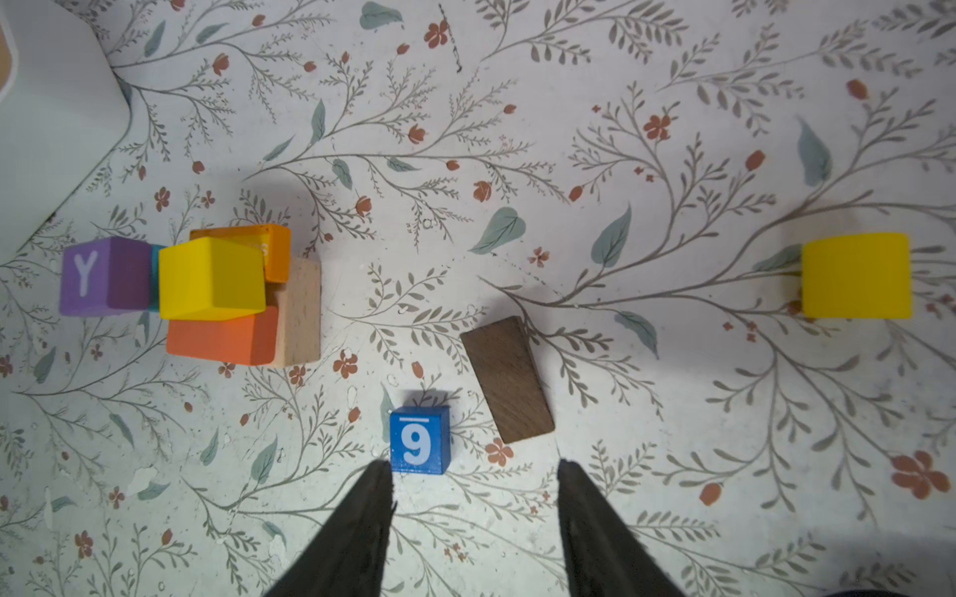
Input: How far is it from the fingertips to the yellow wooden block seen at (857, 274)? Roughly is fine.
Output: The gap is 16 centimetres.
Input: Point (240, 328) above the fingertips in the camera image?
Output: Yes.
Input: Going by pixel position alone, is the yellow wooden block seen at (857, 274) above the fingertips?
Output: Yes.
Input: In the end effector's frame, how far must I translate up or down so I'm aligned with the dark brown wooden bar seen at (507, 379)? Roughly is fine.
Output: The gripper should go 3 centimetres down.
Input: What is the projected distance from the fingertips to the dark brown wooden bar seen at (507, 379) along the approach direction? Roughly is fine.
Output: About 7 centimetres, forward only.
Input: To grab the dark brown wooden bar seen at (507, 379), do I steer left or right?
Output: Confirmed: right.
